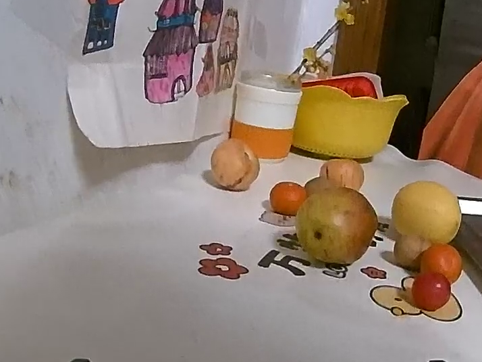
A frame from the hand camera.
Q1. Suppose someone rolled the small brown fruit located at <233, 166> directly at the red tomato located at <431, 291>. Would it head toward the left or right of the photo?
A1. right

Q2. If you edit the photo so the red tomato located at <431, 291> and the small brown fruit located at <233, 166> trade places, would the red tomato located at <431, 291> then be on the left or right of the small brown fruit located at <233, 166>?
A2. left

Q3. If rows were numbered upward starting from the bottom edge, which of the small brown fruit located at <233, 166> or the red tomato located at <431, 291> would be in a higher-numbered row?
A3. the small brown fruit

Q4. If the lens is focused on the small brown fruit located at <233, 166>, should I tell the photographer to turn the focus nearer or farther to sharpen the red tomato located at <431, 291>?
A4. nearer

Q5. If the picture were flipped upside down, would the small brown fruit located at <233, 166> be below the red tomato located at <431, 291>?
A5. yes

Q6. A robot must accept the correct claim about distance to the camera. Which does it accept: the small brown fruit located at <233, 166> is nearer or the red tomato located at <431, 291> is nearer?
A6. the red tomato is nearer

